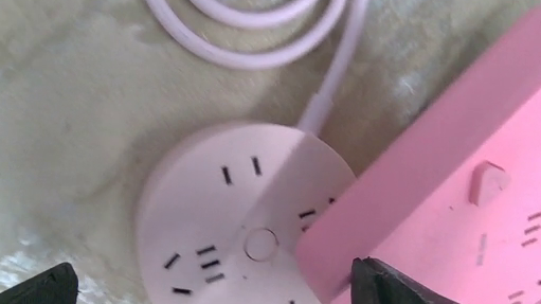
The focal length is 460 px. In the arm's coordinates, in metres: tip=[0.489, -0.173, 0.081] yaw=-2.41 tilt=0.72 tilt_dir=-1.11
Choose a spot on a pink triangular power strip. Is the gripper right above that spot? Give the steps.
Pink triangular power strip: pixel (478, 209)
Where the gripper would land: (204, 239)
Error right in the image: about 0.088 m
Error up in the image: about 0.018 m
Image right, in the arm's axes = (cos(yaw), sin(yaw)) = (cos(-2.41), sin(-2.41)) = (-0.744, -0.668)
Image up, in the arm's axes = (-sin(yaw), cos(yaw)) = (0.668, -0.744)
Move = error right * image right + error up * image up = 0.088 * (-0.744, -0.668) + 0.018 * (0.668, -0.744) = (-0.053, -0.072) m
Goal = tip + move = (0.489, -0.173) + (-0.053, -0.072) = (0.436, -0.245) m
Length of the move = sqrt((-0.053)^2 + (-0.072)^2) = 0.089 m
Lined up (within 0.02 m)? 0.089 >= 0.02, so no
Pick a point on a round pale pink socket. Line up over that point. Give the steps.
Round pale pink socket: pixel (233, 240)
Where the gripper would land: (204, 239)
Error right in the image: about 0.011 m
Error up in the image: about -0.001 m
Image right, in the arm's axes = (cos(yaw), sin(yaw)) = (cos(-2.41), sin(-2.41)) = (-0.744, -0.668)
Image up, in the arm's axes = (-sin(yaw), cos(yaw)) = (0.668, -0.744)
Move = error right * image right + error up * image up = 0.011 * (-0.744, -0.668) + (-0.001) * (0.668, -0.744) = (-0.009, -0.007) m
Goal = tip + move = (0.489, -0.173) + (-0.009, -0.007) = (0.480, -0.180) m
Length of the move = sqrt((-0.009)^2 + (-0.007)^2) = 0.011 m
Already lined up (within 0.02 m)? 0.011 < 0.02, so yes
